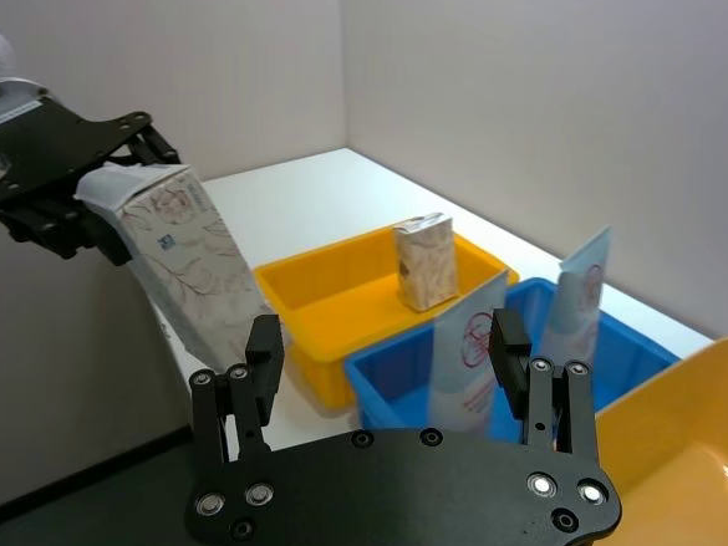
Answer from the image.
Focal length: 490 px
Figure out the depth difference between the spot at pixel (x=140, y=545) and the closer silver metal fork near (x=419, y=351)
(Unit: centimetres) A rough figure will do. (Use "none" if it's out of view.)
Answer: none
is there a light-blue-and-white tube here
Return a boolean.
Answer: True
